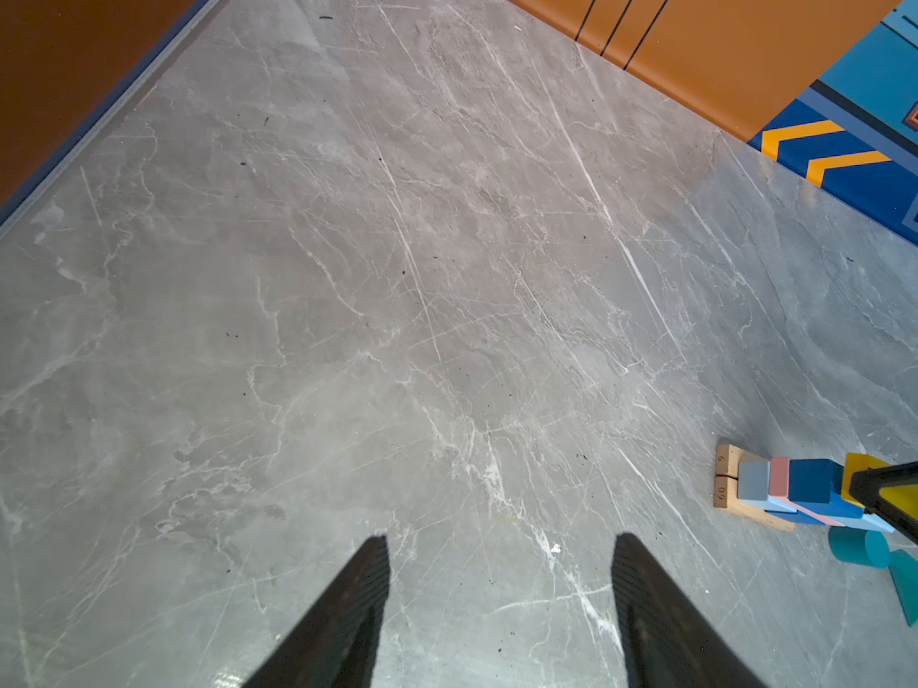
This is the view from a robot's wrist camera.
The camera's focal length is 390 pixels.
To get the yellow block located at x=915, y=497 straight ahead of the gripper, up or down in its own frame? down
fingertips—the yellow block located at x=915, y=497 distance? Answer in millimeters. 317 mm
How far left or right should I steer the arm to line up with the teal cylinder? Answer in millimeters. 319 mm to the right
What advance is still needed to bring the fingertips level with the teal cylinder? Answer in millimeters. 162 mm
